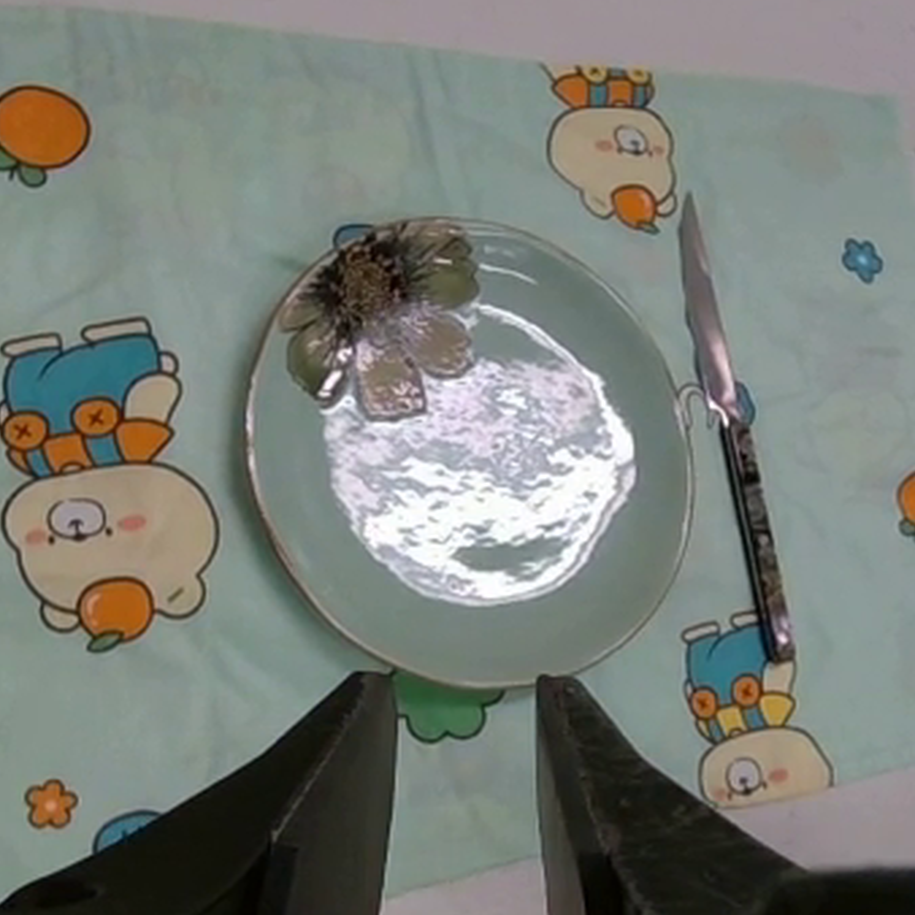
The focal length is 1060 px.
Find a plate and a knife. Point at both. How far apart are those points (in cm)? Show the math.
Plate: pixel (488, 534), depth: about 44.2 cm
Knife: pixel (718, 385), depth: about 50.9 cm
Difference across the image: about 13.3 cm
Depth difference = 50.9 - 44.2 = 6.7 cm
Total distance = sqrt(difference across the image^2 + depth difference^2) = sqrt(13.3^2 + 6.7^2) = 14.9 cm
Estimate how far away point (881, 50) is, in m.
0.603
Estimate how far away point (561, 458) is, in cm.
46.1
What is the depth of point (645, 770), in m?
0.106
